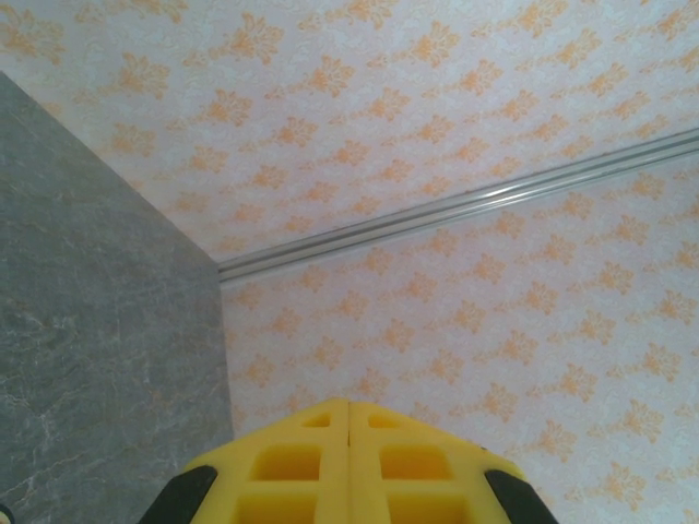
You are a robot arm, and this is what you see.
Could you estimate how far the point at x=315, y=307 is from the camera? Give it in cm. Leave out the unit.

77.4

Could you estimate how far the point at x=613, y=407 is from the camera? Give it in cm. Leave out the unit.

62.7

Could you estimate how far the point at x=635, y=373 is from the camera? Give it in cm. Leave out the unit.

63.9

